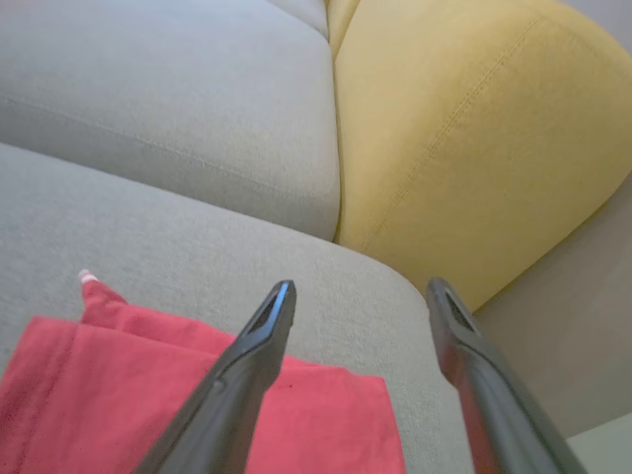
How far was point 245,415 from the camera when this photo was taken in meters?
0.068

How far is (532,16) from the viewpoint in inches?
12.36

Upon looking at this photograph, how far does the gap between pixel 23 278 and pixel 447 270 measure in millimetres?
480

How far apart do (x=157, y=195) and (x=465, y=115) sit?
32.6 centimetres

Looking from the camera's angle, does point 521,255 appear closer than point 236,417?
No

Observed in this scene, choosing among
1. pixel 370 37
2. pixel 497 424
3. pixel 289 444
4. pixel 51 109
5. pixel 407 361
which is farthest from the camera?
pixel 370 37

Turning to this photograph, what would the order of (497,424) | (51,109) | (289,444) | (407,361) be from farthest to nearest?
(51,109) → (407,361) → (289,444) → (497,424)

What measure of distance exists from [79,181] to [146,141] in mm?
151

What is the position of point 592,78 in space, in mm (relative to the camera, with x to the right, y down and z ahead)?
(297, -173, 321)

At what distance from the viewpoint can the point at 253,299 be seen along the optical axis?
0.256 metres

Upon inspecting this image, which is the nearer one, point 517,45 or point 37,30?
point 517,45

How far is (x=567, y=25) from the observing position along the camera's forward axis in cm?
30.8

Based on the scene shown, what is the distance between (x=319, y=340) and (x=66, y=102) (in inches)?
15.52

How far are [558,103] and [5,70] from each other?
1.993ft

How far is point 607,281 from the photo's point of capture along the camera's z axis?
386mm

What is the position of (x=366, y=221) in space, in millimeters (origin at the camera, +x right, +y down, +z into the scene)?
(74, -23, 474)

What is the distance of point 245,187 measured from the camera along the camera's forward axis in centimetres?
45.2

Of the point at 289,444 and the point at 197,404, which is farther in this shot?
the point at 289,444

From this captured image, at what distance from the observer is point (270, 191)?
0.463 meters

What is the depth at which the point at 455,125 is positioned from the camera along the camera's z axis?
362 millimetres

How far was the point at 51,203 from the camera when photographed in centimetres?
25.4

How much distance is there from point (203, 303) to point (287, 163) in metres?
0.294

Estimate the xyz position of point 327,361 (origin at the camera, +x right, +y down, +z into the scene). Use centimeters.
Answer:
(0.9, 9.4, 24.0)
